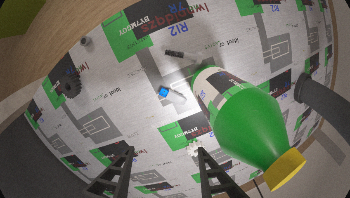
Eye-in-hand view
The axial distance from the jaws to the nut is 0.095 m.
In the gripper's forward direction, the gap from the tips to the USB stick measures 0.088 m.
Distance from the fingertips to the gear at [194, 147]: 0.138 m.
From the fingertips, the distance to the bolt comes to 0.119 m.
